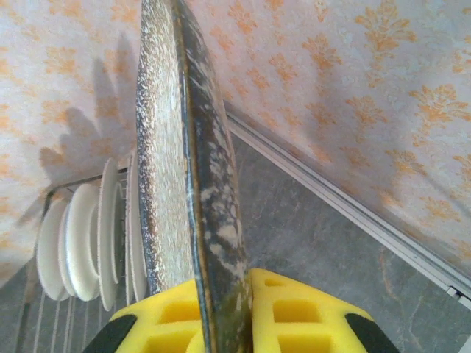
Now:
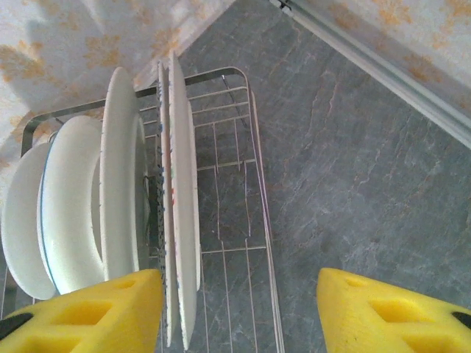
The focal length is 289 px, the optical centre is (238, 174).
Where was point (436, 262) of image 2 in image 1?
[298, 263]
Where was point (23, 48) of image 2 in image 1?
[55, 148]
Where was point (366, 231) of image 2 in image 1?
[259, 248]
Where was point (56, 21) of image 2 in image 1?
[75, 133]
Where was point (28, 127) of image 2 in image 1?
[49, 194]
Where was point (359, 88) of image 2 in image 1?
[255, 163]
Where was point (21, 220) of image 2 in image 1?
[48, 242]
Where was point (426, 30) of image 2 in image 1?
[285, 130]
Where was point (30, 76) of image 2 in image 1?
[56, 163]
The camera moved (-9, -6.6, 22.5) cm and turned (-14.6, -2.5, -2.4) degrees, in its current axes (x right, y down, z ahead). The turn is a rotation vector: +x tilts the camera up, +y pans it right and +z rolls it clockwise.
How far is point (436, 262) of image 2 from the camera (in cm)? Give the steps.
Same point in image 1: (298, 263)
Lens distortion: small
Corrected for the turn = (298, 263) rotated by (14.6, 2.5, 2.4) degrees = (306, 190)
Shift in x = 306 - 436 = -130 px
Pixels from centre = 306 - 238 = 68 px
Depth = (focal length · move right - pixels from centre · move ahead) / shift = (289 · (-9) - 68 · 22.5) / (-130) = (-2601 - 1530) / (-130) = -4131 / (-130) = 31.8 cm
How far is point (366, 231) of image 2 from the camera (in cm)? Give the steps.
Same point in image 1: (259, 248)
Lens distortion: small
Corrected for the turn = (259, 248) rotated by (14.6, 2.5, 2.4) degrees = (269, 174)
Shift in x = 269 - 366 = -97 px
Pixels from centre = 269 - 238 = 31 px
Depth = (focal length · move right - pixels from centre · move ahead) / shift = (289 · (-9) - 31 · 22.5) / (-97) = (-2601 - 697.5) / (-97) = -3298.5 / (-97) = 34.0 cm
